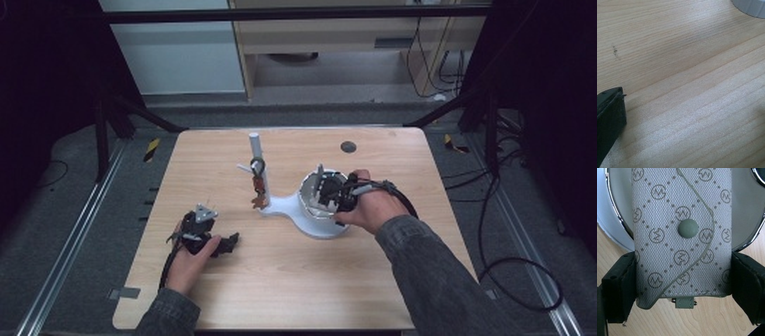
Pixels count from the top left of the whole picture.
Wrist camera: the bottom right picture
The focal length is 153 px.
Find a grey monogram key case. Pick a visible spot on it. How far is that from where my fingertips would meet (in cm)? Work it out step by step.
Where the fingertips would meet: pixel (682, 260), depth ≈ 11.2 cm
Grey monogram key case: pixel (682, 227), depth ≈ 8.1 cm
Ahead = object depth - fingertip depth = 8.1 - 11.2 = -3.1 cm
Right of the fingertips ≈ -0.3 cm
Down from the fingertips ≈ -1.9 cm
Straight-line distance = √(ahead² + right² + down²) = √((-3.1)² + (-0.3)² + (-1.9)²) = 3.6 cm
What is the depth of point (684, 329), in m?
0.252
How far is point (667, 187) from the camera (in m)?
0.081
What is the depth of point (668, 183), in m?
0.081
